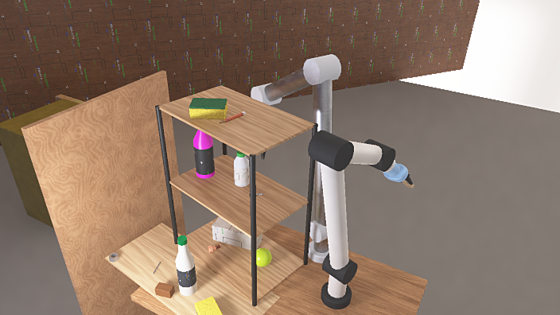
direct distance the sponge at pixel column 208, row 108–pixel column 353, row 238 (metres): 1.87
depth at the block at pixel column 165, row 289 (metres): 1.44
the sponge at pixel column 208, row 108 depth (from camera) (metres): 1.30
